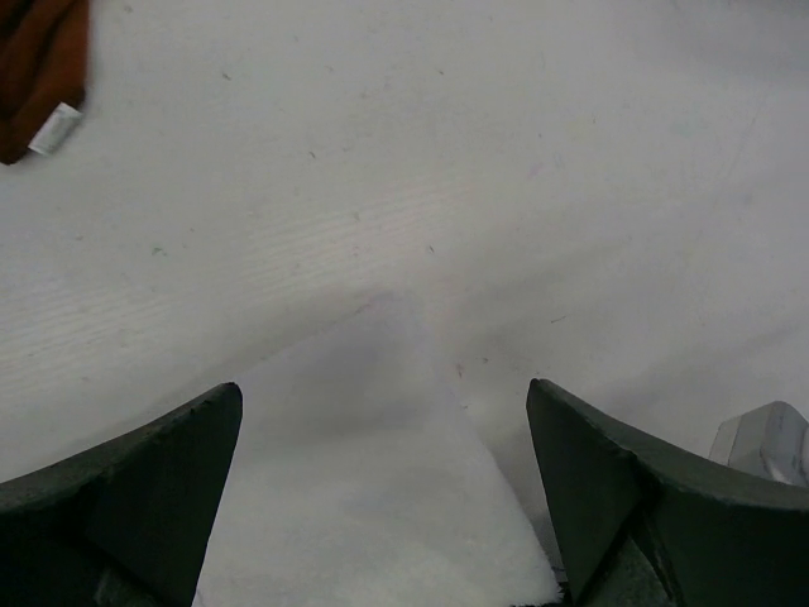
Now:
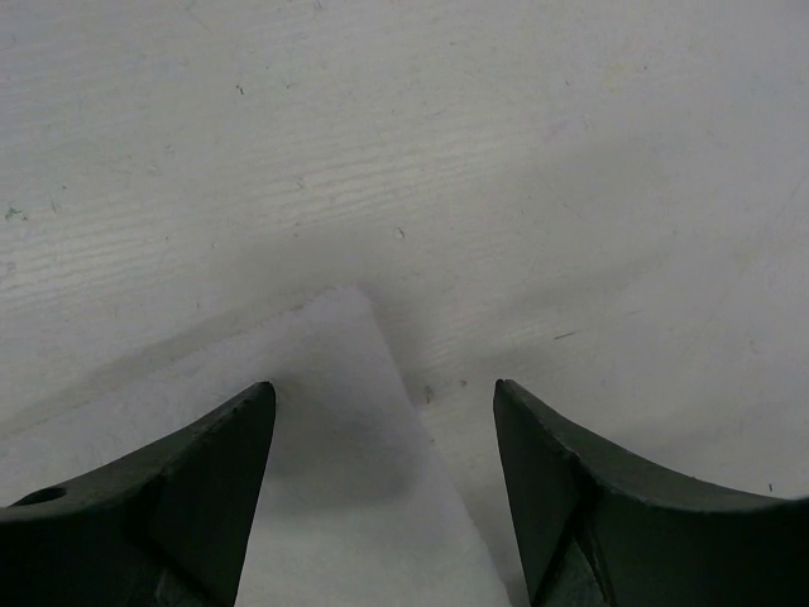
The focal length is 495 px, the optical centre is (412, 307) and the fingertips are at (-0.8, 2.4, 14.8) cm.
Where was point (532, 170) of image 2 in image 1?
[522, 198]
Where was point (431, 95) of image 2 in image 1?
[445, 149]
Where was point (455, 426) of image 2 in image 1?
[481, 395]
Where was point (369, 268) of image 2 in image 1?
[409, 277]
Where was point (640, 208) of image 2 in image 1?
[605, 221]
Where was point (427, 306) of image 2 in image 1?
[453, 302]
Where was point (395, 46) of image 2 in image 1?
[418, 118]
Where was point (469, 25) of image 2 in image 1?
[467, 101]
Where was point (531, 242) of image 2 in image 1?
[526, 250]
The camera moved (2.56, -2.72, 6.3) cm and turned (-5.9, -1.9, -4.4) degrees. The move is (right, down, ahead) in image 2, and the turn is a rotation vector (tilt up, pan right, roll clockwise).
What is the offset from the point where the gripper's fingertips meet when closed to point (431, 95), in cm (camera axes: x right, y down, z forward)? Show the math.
Same point in image 1: (445, 149)
Lens distortion: small
Corrected for the turn = (445, 149) rotated by (5.9, 1.9, 4.4) degrees = (478, 94)
Disparity in x = 478 - 431 = 47 px
Pixels from centre = 478 - 412 = 66 px
Depth = (focal length * move right - pixels from centre * move ahead) / disparity = (495 * 2.56 - 66 * 6.3) / 47 = (1267.2 - 415.8) / 47 = 851.4 / 47 = 18.1 cm
Right of the camera = (x - centre x) * depth / focal length = (431 - 412) * 18.1 / 495 = 0.7 cm
Down from the camera = (y - centre y) * depth / focal length = (95 - 307) * 18.1 / 495 = -7.8 cm
Offset = (right, down, depth) - fingertips = (0.7, -7.8, 18.1) - (-0.8, 2.4, 14.8) = (1.5, -10.2, 3.3) cm
Between the fingers? no
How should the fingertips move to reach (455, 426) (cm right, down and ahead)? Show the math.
Same point in image 1: (481, 395)
Lens distortion: small
Corrected for the turn = (481, 395) rotated by (5.9, 1.9, 4.4) degrees = (492, 349)
Disparity in y = 349 - 426 = -77 px
Pixels from centre = 349 - 307 = 42 px
Depth = (focal length * move down - pixels from centre * move ahead) / disparity = (495 * (-2.72) - 42 * 6.3) / (-77) = (-1346.4 - 264.6) / (-77) = -1611 / (-77) = 20.9 cm
Right of the camera = (x - centre x) * depth / focal length = (455 - 412) * 20.9 / 495 = 1.8 cm
Down from the camera = (y - centre y) * depth / focal length = (426 - 307) * 20.9 / 495 = 5.0 cm
Offset = (right, down, depth) - fingertips = (1.8, 5.0, 20.9) - (-0.8, 2.4, 14.8) = (2.6, 2.6, 6.1) cm
Between the fingers? no
